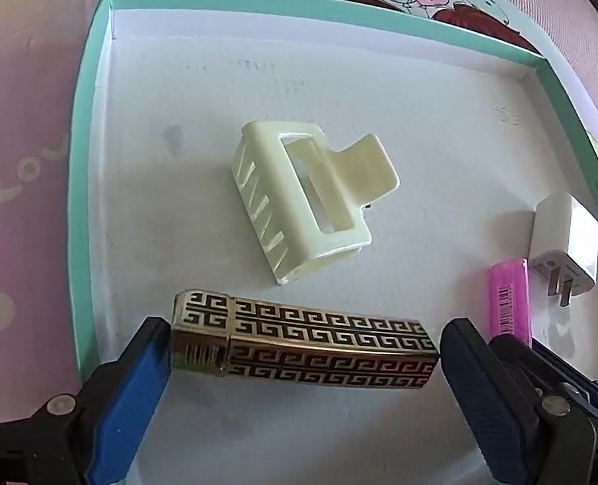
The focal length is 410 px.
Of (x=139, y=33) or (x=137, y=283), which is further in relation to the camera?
(x=139, y=33)

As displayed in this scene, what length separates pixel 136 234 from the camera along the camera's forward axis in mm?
136

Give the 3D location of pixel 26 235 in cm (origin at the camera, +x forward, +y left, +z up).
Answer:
(12.4, 9.9, 0.1)

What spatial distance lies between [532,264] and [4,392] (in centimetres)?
24.2

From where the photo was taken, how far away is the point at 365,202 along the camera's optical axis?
14.4cm

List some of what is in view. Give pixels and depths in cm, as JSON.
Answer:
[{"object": "gold-and-black patterned lighter", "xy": [320, 344], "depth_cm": 10.9}, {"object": "white plug charger", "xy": [567, 250], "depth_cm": 17.1}, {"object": "slim pink lighter", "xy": [507, 301], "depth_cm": 16.6}]

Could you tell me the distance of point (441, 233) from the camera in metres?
0.180

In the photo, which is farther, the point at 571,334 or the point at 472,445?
the point at 571,334

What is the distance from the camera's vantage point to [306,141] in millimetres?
142

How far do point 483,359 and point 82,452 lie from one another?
0.305 ft

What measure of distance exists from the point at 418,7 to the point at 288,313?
0.840 ft

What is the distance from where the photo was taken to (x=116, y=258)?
13.1cm

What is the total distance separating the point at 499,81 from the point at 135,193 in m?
0.249

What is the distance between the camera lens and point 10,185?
4.99 inches

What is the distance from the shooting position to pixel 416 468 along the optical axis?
0.458 ft

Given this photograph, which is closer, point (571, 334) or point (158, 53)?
point (158, 53)

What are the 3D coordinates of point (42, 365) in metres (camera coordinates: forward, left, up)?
(0.112, 0.085, -0.042)

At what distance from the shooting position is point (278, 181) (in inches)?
4.94
